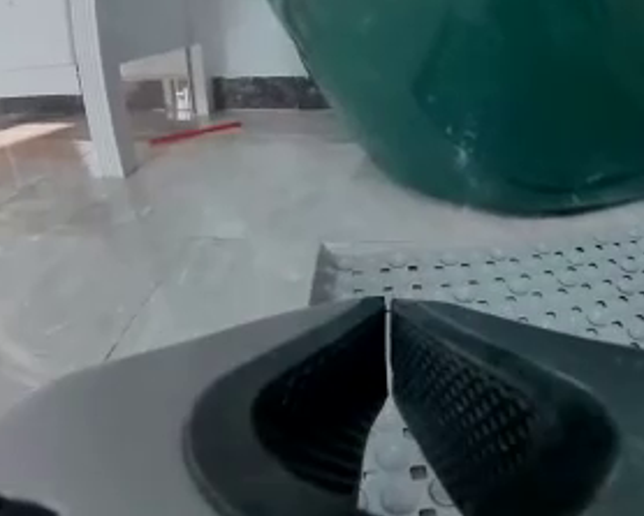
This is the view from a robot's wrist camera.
Need depth of the point at 584,334 from the camera. Answer in centimeters. -> 25.6 centimetres.
Distance of the point at 253,174 from the lens? Answer in centimeters. -> 57.3 centimetres.
Looking at this photo, what's the depth of the point at 540,207? Answer in centimeters. -> 39.7 centimetres.
Need depth of the point at 154,47 from the camera. Answer in centimeters. -> 62.5 centimetres.
Is the camera closer to the point at 216,158 than to the point at 228,40? Answer yes or no. -> Yes.
What's the range from the camera to the point at 344,237? Answer in centimeters. -> 41.5 centimetres.
I need the actual distance from the point at 540,207 to the point at 253,174, not the on-screen one. Answer in centimeters. -> 43.7 centimetres.
